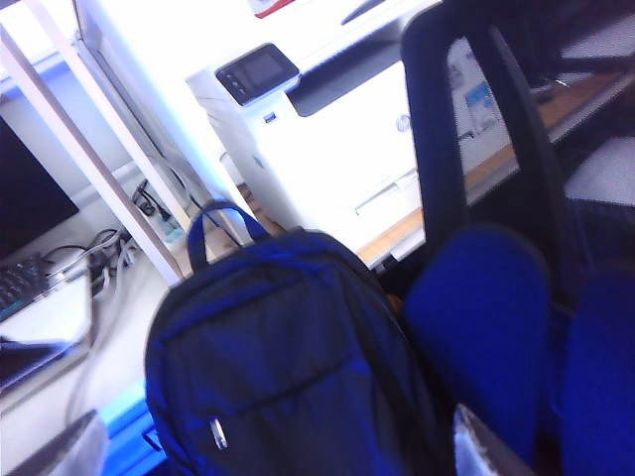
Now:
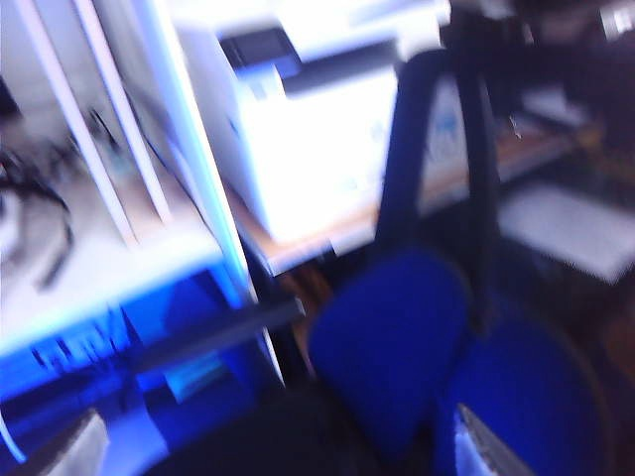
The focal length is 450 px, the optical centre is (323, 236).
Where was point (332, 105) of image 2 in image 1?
[349, 110]
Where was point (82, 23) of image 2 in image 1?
[93, 102]
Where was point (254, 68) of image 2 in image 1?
[261, 98]
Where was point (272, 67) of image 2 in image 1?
[276, 90]
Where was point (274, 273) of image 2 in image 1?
hidden
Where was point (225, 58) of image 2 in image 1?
[229, 94]
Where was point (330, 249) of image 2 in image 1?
[389, 256]
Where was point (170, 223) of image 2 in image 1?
hidden
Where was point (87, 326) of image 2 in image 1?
hidden
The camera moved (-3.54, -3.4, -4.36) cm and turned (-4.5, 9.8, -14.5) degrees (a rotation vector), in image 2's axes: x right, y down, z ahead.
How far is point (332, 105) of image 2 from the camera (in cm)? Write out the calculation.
In image 1: (349, 110)
Lens distortion: small
With the camera's turn undone = (349, 110) rotated by (4.5, -9.8, 14.5) degrees = (308, 73)
Parallax in y = 73 − 105 = -32 px
Pixels from centre = 73 − 236 = -163 px
Depth = (focal length × move down − pixels from centre × move ahead) / parallax = (450 × (-3.4) − (-163) × (-4.36)) / (-32) = (-1530 − 710.68) / (-32) = -2240.68 / (-32) = 70.0 cm
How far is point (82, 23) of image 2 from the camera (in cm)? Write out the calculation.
In image 1: (93, 102)
Lens distortion: small
With the camera's turn undone = (93, 102) rotated by (4.5, -9.8, 14.5) degrees = (30, -26)
Parallax in x = 30 − 82 = -52 px
Pixels from centre = 30 − 323 = -293 px
Depth = (focal length × move right − pixels from centre × move ahead) / parallax = (450 × (-3.54) − (-293) × (-4.36)) / (-52) = (-1593 − 1277.48) / (-52) = -2870.48 / (-52) = 55.2 cm
